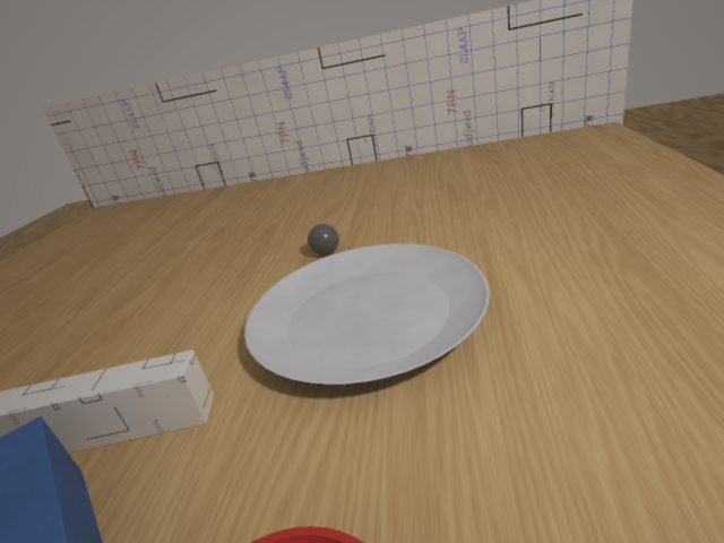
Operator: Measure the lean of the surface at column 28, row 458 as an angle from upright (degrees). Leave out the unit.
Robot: 90
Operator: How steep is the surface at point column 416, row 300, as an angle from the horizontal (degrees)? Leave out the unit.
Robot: 0
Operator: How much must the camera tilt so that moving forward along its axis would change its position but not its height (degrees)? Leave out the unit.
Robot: 28
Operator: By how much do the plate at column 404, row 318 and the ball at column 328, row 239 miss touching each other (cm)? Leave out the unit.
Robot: 4
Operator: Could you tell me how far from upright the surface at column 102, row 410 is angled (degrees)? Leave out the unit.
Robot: 0
